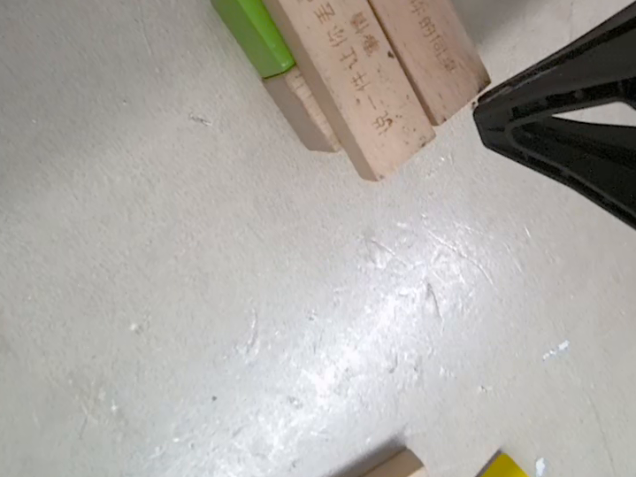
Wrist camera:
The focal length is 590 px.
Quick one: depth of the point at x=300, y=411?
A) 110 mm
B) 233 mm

B

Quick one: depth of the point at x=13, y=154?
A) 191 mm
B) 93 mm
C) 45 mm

A

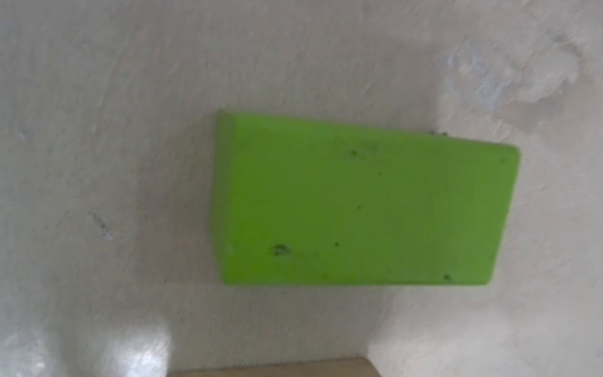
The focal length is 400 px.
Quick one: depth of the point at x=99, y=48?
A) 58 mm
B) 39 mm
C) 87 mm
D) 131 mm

C

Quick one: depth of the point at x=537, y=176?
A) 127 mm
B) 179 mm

A

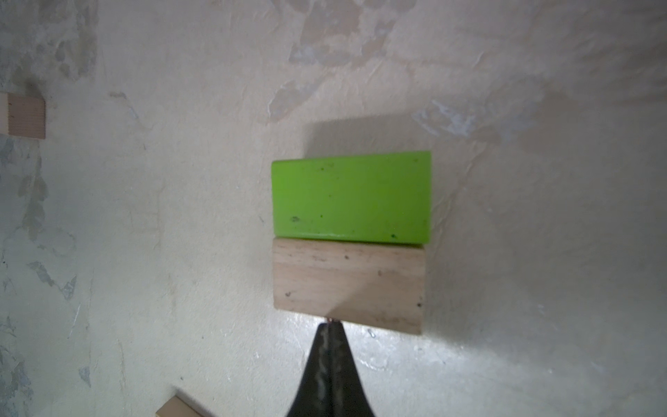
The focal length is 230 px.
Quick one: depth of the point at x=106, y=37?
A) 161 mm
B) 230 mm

A

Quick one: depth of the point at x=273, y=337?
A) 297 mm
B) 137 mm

B

